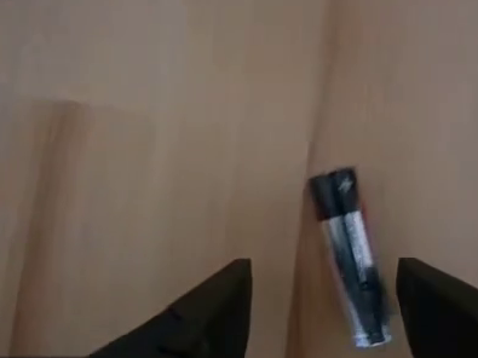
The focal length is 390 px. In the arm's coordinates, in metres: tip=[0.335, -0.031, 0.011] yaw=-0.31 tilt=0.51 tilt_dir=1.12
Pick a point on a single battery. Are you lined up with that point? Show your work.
Single battery: at (352, 255)
Going straight down, the gripper lands at: (314, 275)
Offset right in the image ≈ 0.012 m
Offset up in the image ≈ 0.006 m
Image right, in the arm's axes = (cos(yaw), sin(yaw)) = (cos(-0.31), sin(-0.31)) = (0.952, -0.305)
Image up, in the arm's axes = (-sin(yaw), cos(yaw)) = (0.305, 0.952)
Move = offset right × image right + offset up × image up = 0.012 × (0.952, -0.305) + 0.006 × (0.305, 0.952) = (0.013, 0.002) m
Target = tip + move = (0.335, -0.031) + (0.013, 0.002) = (0.348, -0.029) m
Length of the move = √(0.013² + 0.002²) = 0.013 m
Lined up (within 0.02 m)? 0.013 < 0.02, so yes
